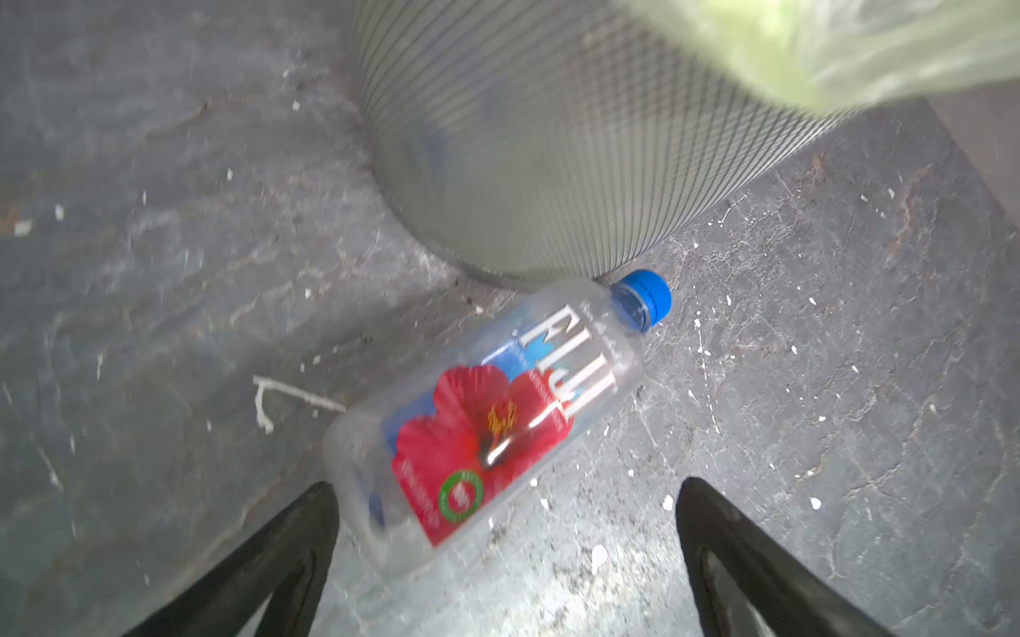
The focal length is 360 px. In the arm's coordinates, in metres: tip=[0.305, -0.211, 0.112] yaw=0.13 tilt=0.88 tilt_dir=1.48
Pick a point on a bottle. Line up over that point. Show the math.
Bottle: at (486, 419)
Going straight down, the gripper lands at: (485, 495)
Offset right in the picture ≈ -0.001 m
Offset up in the picture ≈ 0.024 m
Picture right, in the arm's axes = (cos(yaw), sin(yaw)) = (cos(0.13), sin(0.13)) = (0.992, 0.130)
Picture up, in the arm's axes = (-sin(yaw), cos(yaw)) = (-0.130, 0.992)
Move = offset right × picture right + offset up × picture up = -0.001 × (0.992, 0.130) + 0.024 × (-0.130, 0.992) = (-0.004, 0.024) m
Target = tip + move = (0.305, -0.211) + (-0.004, 0.024) = (0.301, -0.187) m
Length of the move = √((-0.004)² + 0.024²) = 0.024 m
Lined up to begin with (within 0.02 m)? 0.024 ≥ 0.02, so no
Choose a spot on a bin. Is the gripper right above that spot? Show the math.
Bin: at (552, 165)
Going straight down, the gripper lands at: (485, 495)
Offset right in the picture ≈ 0.014 m
Offset up in the picture ≈ 0.101 m
Picture right, in the arm's axes = (cos(yaw), sin(yaw)) = (cos(0.13), sin(0.13)) = (0.992, 0.130)
Picture up, in the arm's axes = (-sin(yaw), cos(yaw)) = (-0.130, 0.992)
Move = offset right × picture right + offset up × picture up = 0.014 × (0.992, 0.130) + 0.101 × (-0.130, 0.992) = (0.001, 0.102) m
Target = tip + move = (0.305, -0.211) + (0.001, 0.102) = (0.306, -0.109) m
Length of the move = √(0.001² + 0.102²) = 0.102 m
Lined up (within 0.02 m)? 0.102 ≥ 0.02, so no
